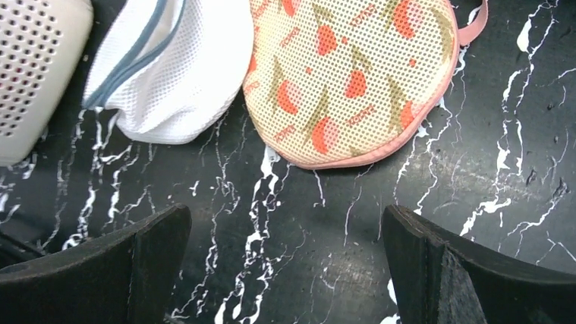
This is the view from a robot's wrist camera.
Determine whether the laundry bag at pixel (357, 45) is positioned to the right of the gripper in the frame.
yep

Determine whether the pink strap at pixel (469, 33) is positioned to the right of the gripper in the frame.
yep

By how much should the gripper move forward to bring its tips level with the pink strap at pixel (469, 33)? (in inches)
Close to 7.0 in.

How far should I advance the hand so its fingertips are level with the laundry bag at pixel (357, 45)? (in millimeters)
About 150 mm.

